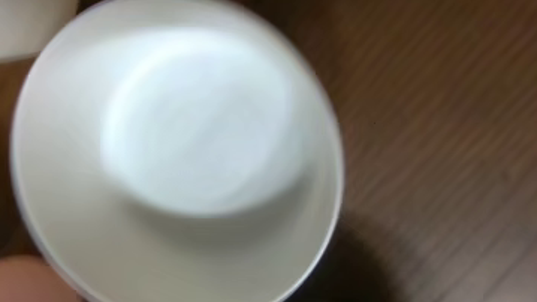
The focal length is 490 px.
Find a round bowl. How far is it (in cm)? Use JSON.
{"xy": [187, 262], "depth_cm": 21.9}
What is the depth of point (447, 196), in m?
0.20
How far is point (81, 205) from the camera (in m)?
0.20
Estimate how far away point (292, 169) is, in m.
0.21
